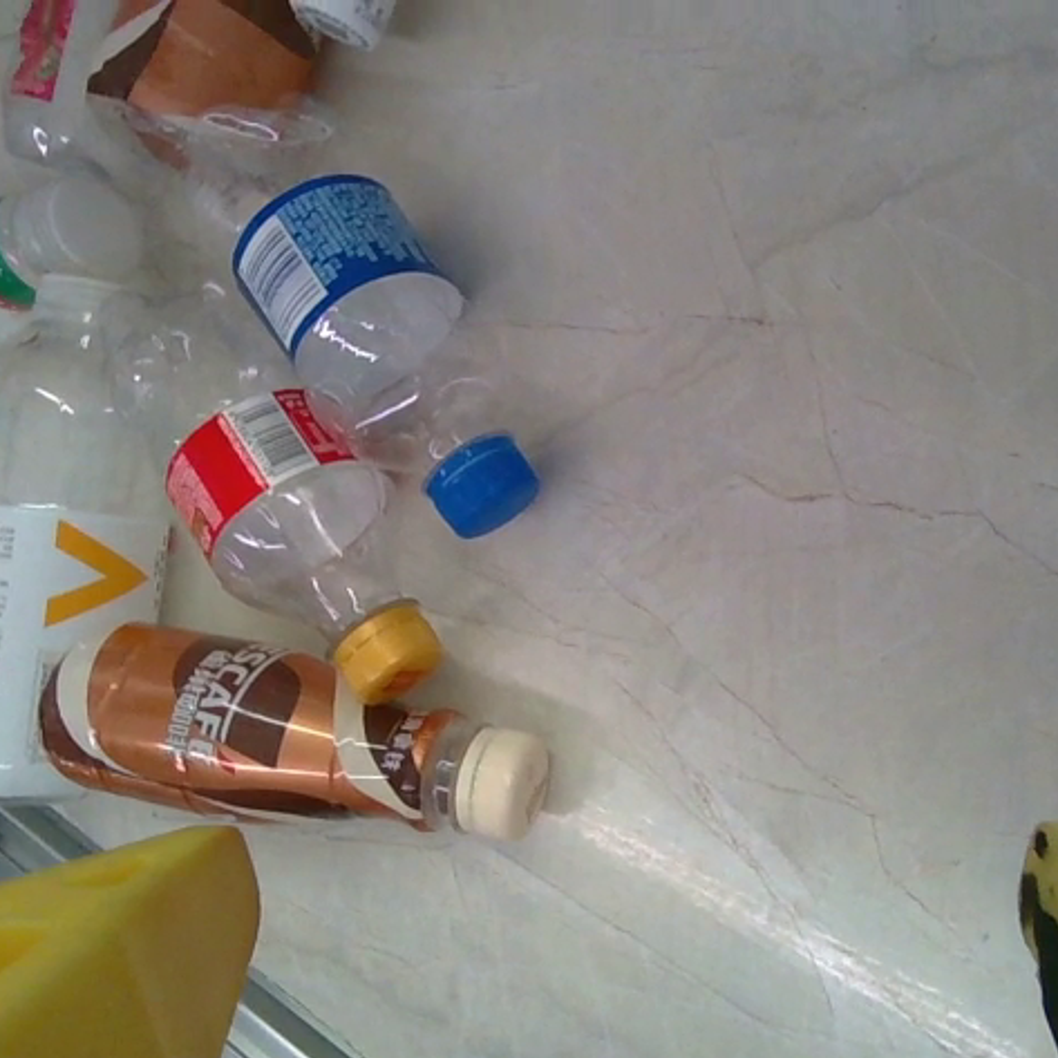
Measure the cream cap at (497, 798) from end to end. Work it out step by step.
Real span ≈ 3.0 cm
Endpoints: (488, 837), (514, 733)
Span in the image = √((514 - 488)² + (837 - 733)²) = 107 px
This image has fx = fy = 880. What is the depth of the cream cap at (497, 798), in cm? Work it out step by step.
Depth = focal length × real span / span in the image = 880 × 3.0 / 107 = 24.7 cm
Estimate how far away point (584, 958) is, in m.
0.27
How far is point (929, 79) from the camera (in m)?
0.24
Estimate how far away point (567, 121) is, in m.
0.28
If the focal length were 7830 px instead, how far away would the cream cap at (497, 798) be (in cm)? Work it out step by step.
Depth = focal length × real span / span in the image = 7830 × 3.0 / 107 = 219.5 cm
